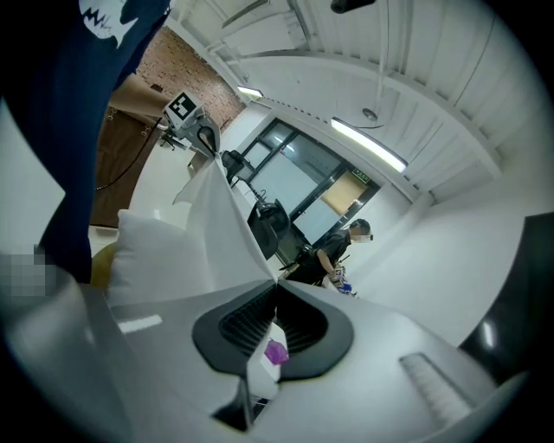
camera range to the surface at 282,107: 2963 mm
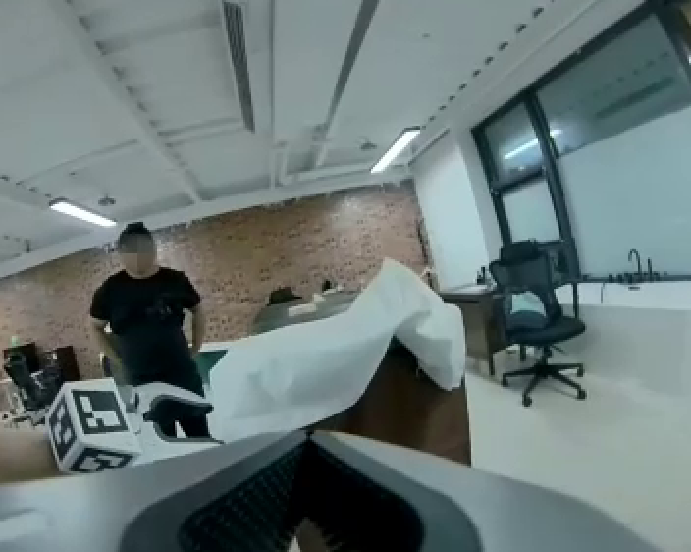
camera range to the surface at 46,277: 3395 mm
